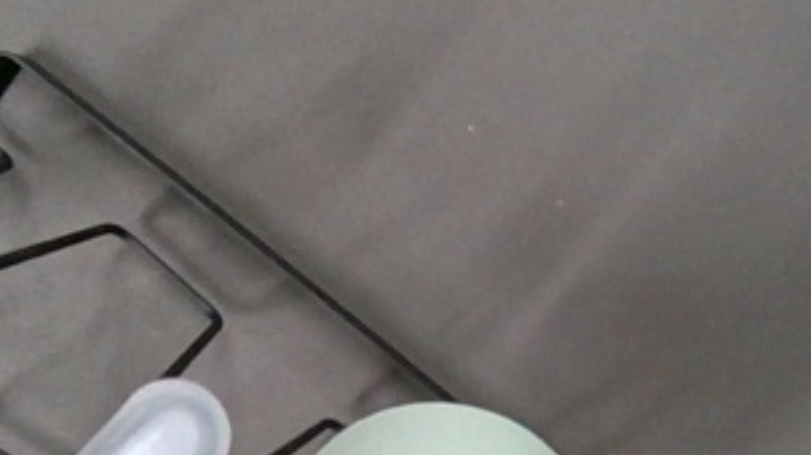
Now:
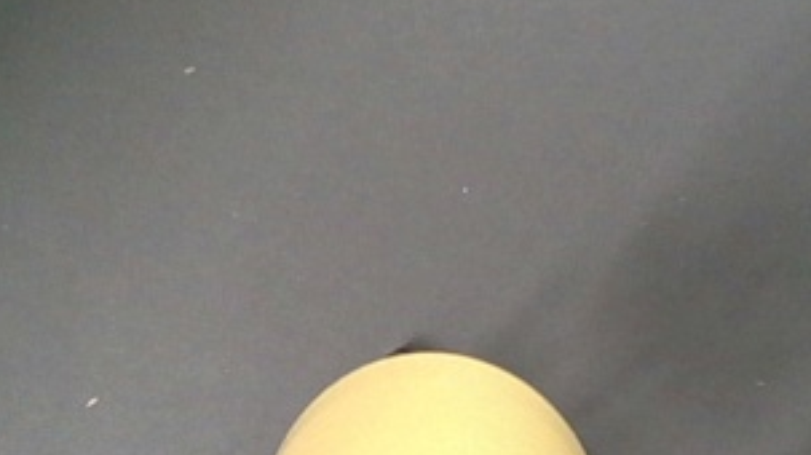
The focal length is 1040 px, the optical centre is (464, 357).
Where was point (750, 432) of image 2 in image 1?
[456, 189]
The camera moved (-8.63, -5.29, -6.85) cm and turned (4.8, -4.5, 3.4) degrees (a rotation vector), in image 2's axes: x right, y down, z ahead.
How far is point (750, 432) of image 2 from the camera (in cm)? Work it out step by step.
In image 1: (456, 189)
Lens distortion: small
With the camera's turn undone = (456, 189) rotated by (-4.8, 4.5, -3.4) degrees = (530, 275)
Shift in x = 530 - 750 = -220 px
Pixels from centre = 530 - 464 = 66 px
Depth = (focal length × move right - pixels from centre × move ahead) / shift = (1040 × (-8.63) - 66 × (-6.85)) / (-220) = (-8975.2 - (-452.1)) / (-220) = -8523.1 / (-220) = 38.7 cm
